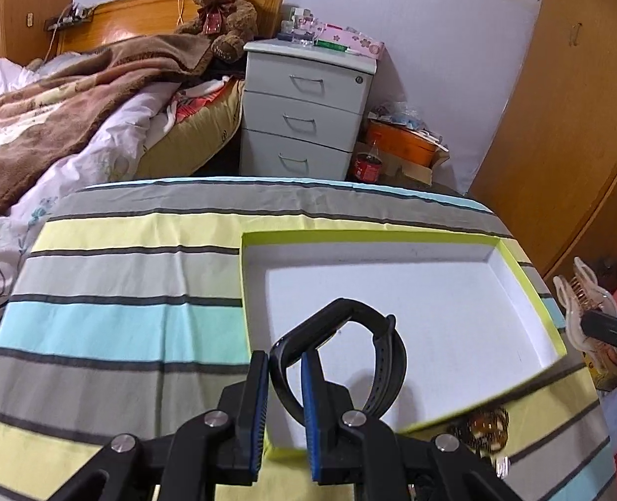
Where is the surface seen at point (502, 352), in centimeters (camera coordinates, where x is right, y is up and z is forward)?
(17.8, -8.6, 22.3)

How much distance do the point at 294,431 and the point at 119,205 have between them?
263mm

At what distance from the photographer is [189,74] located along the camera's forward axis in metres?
0.782

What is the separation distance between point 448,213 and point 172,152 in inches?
25.30

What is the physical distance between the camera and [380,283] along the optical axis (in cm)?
24.8

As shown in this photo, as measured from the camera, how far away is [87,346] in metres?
0.158

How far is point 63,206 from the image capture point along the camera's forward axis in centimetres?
24.9

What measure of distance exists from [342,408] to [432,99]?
141.4 cm

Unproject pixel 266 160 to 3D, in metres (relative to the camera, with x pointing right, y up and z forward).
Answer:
(-0.144, 0.322, 1.046)

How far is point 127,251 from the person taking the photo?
8.78 inches

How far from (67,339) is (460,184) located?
63.21 inches

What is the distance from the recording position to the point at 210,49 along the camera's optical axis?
84.5 centimetres

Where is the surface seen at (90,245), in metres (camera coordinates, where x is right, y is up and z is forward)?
(-0.191, 0.009, 0.220)

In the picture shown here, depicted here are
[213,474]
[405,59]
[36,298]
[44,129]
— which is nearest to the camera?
[213,474]

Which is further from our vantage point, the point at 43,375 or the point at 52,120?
the point at 52,120

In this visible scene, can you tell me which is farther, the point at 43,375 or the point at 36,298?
the point at 36,298

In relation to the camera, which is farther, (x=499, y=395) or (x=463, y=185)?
(x=463, y=185)

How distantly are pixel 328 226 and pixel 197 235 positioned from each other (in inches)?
4.84

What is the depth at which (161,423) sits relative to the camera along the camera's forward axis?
0.139 meters

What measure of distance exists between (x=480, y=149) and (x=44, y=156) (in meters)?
1.600

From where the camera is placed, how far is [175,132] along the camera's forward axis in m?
0.688

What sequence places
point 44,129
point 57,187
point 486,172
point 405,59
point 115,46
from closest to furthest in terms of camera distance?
point 57,187 < point 44,129 < point 115,46 < point 405,59 < point 486,172

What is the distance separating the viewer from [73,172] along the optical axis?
1.242ft
